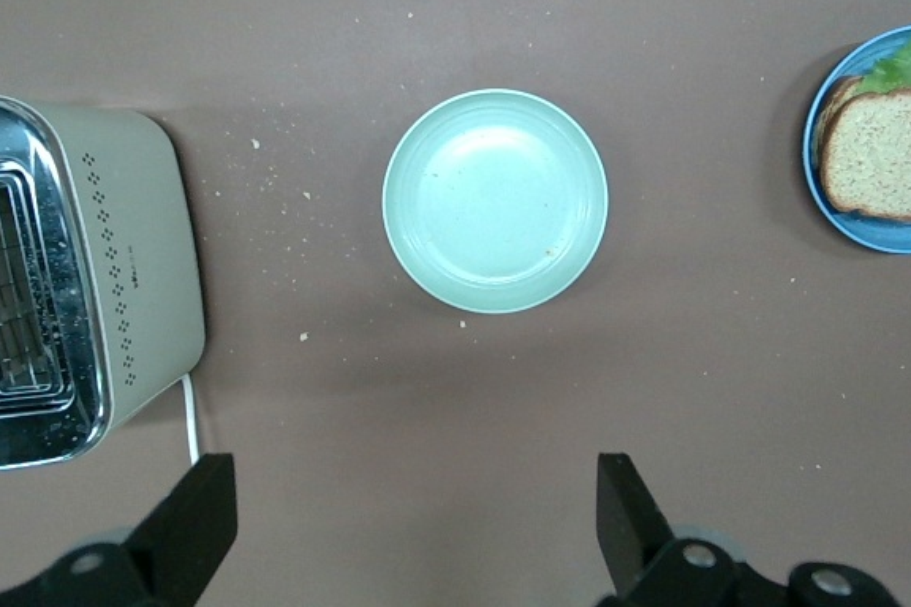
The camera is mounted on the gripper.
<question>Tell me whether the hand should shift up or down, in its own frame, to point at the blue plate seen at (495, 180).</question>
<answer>up</answer>
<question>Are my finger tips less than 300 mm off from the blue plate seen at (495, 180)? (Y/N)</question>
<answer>N</answer>
